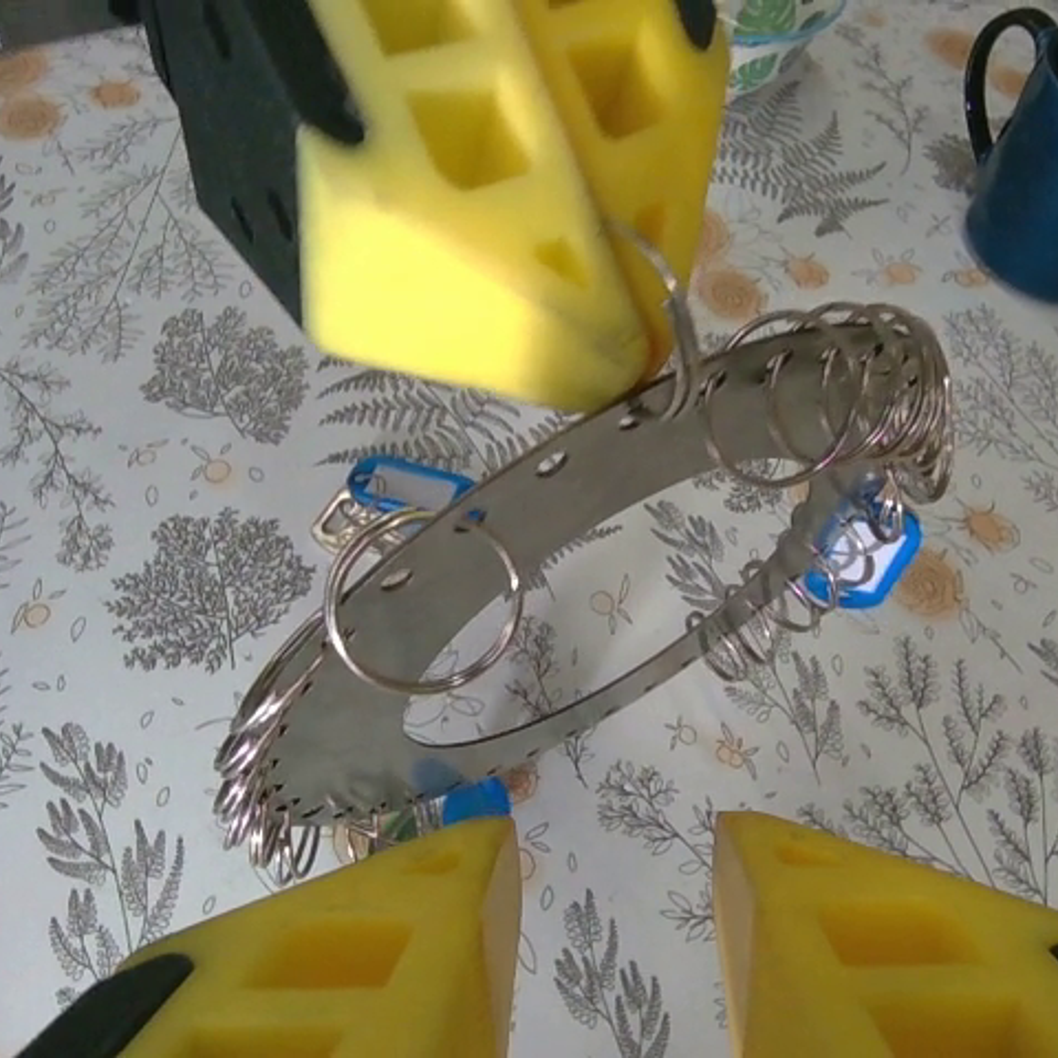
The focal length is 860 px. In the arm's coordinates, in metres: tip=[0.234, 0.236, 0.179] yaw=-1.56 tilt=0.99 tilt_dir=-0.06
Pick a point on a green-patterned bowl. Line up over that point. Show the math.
Green-patterned bowl: at (781, 38)
Where the gripper would land: (547, 975)
Error right in the image ≈ 0.091 m
Error up in the image ≈ 0.364 m
Image right, in the arm's axes = (cos(yaw), sin(yaw)) = (cos(-1.56), sin(-1.56)) = (0.011, -1.000)
Image up, in the arm's axes = (-sin(yaw), cos(yaw)) = (1.000, 0.011)
Move = error right × image right + error up × image up = 0.091 × (0.011, -1.000) + 0.364 × (1.000, 0.011) = (0.365, -0.087) m
Goal = tip + move = (0.234, 0.236) + (0.365, -0.087) = (0.599, 0.149) m
Length of the move = √(0.365² + (-0.087)²) = 0.375 m
Lined up already (within 0.02 m)? 0.375 ≥ 0.02, so no
